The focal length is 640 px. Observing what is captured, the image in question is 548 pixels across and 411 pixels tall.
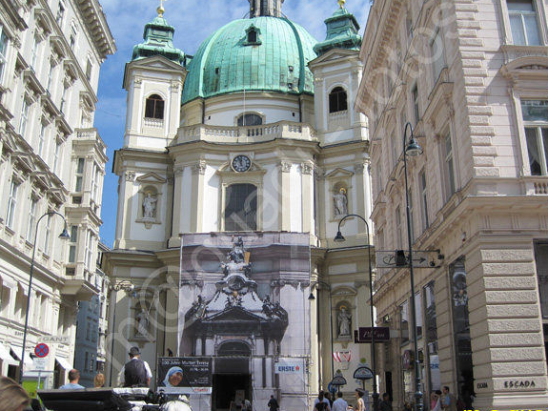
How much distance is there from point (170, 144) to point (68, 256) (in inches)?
566

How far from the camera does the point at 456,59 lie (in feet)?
62.1

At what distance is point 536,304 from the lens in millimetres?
16435

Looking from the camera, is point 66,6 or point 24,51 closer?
point 24,51

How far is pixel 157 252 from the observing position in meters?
43.5

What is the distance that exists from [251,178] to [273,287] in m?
9.35

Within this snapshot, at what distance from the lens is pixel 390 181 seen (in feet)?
89.9

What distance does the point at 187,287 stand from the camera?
39980 millimetres

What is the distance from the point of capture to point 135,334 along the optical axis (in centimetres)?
4299

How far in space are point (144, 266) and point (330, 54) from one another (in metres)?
21.2

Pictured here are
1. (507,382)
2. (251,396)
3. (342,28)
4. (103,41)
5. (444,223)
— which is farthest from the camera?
(342,28)

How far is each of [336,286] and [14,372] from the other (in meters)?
21.4

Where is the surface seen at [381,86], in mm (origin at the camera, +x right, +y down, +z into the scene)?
(5222, -5776, 30920)

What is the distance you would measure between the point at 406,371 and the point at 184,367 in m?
12.7

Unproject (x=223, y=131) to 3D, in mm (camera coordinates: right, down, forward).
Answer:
(-3719, -5477, 47173)

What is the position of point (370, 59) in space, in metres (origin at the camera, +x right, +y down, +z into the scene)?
(4.78, -7.25, 31.70)

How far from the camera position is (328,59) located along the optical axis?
49282 millimetres

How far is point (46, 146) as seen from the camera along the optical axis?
1303 inches

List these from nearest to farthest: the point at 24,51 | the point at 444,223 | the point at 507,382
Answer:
1. the point at 507,382
2. the point at 444,223
3. the point at 24,51

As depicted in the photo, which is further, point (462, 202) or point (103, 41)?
point (103, 41)

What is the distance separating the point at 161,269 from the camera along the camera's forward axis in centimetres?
4430

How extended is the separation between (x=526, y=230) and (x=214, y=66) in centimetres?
4087

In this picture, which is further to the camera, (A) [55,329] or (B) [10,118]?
(A) [55,329]
